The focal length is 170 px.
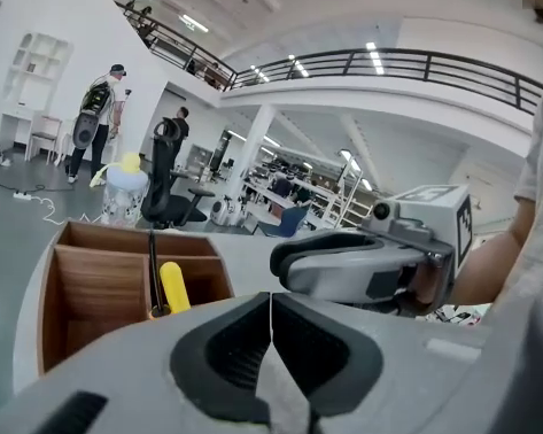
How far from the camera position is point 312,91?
241.1 centimetres

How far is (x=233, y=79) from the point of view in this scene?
4285 millimetres

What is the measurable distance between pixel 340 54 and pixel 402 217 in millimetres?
3777

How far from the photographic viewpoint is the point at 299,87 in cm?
251.1

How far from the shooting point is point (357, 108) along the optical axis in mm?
1935

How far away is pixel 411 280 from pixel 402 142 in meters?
3.849

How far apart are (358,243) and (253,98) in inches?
168.74

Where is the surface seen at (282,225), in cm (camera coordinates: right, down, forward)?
(16.2, 12.2, 243.7)

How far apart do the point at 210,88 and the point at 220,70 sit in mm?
722

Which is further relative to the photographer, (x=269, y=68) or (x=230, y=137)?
(x=230, y=137)

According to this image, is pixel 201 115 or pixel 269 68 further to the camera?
pixel 201 115

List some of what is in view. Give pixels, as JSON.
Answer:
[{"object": "container", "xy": [92, 289]}]

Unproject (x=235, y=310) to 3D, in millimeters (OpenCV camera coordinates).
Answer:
(-18, 48, 82)

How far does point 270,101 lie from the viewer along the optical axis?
119.64 inches

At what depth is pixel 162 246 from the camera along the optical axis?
0.215 meters

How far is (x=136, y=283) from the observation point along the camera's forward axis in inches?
6.27

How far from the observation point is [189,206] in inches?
54.98

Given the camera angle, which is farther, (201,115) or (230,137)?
(230,137)
